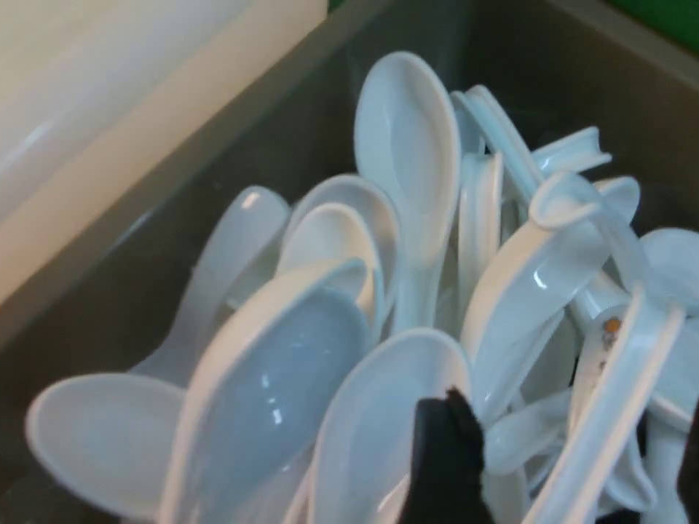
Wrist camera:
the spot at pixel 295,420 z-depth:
20 cm.
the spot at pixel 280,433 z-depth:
20 cm.
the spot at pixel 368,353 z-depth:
20 cm.
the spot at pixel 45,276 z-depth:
23 cm.
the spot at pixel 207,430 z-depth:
19 cm.
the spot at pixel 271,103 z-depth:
26 cm.
